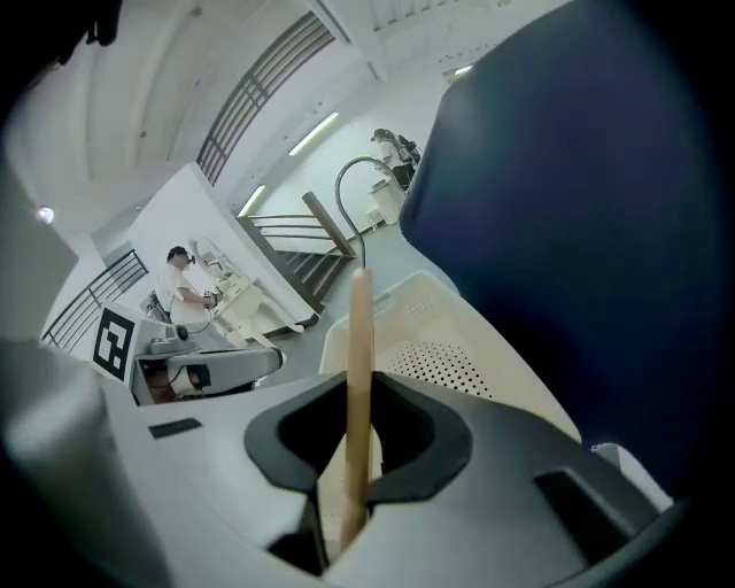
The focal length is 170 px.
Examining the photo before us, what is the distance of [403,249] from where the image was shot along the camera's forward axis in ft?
6.999

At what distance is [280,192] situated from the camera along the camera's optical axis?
11.875ft

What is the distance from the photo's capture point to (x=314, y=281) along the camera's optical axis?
96.61 inches

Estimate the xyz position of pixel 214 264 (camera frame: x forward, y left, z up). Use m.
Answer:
(1.401, 1.523, 0.243)

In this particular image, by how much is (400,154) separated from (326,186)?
1935 mm

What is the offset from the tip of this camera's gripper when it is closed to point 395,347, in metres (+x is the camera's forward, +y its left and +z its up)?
(0.290, -0.078, -0.086)

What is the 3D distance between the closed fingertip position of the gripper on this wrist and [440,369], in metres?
0.270

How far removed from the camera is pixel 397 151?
2.053 meters

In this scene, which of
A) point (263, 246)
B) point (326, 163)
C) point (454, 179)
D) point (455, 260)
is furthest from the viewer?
point (326, 163)

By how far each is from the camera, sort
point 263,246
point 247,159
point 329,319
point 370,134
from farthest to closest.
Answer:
point 370,134 > point 247,159 > point 329,319 > point 263,246

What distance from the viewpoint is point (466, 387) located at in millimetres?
250

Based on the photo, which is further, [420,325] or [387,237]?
[387,237]

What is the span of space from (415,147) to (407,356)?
9.256 ft

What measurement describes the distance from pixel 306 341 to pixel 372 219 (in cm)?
287.6

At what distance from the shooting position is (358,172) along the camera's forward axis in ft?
10.293

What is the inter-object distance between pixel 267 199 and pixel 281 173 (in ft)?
2.630

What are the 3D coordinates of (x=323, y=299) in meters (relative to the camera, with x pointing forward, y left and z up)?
(2.252, 0.566, -0.136)

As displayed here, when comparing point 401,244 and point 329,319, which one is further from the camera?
point 401,244

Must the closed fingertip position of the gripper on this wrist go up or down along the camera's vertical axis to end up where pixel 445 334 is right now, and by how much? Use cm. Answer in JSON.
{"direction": "down", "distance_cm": 4.5}

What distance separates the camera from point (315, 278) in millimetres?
2500

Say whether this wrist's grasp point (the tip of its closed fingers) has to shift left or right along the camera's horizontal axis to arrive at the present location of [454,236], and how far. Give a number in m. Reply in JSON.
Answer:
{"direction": "right", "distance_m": 0.136}

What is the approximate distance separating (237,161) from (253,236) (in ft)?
7.338

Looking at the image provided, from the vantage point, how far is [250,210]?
3.994 meters

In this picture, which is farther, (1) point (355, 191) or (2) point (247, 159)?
(1) point (355, 191)

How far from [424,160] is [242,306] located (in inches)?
67.36

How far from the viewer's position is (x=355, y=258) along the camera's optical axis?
2.813m

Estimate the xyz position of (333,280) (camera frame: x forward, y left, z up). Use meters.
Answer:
(2.546, 0.482, 0.121)
